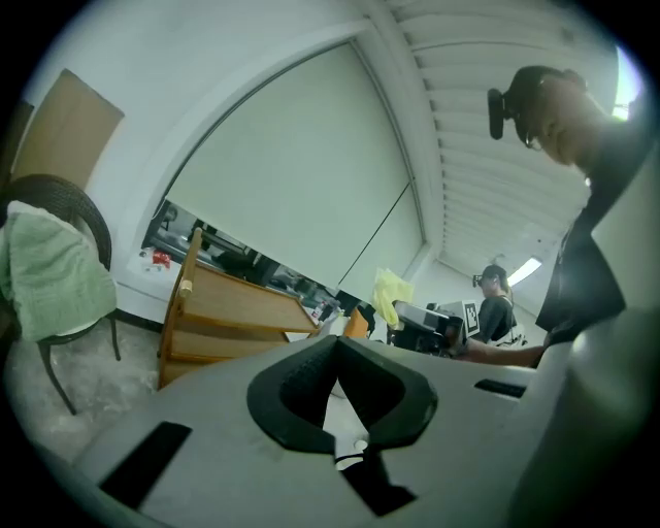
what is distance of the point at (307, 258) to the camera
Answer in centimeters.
137.6 centimeters from the camera.
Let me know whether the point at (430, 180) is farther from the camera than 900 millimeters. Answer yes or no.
Yes.
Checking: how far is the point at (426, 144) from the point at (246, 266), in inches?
It comes to 87.6 inches.
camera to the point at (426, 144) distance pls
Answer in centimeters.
I'd estimate 132.4 centimeters.
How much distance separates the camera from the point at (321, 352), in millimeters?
The point at (321, 352) sits about 87 millimeters away.
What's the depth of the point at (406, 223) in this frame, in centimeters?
The depth is 227.6 centimeters.
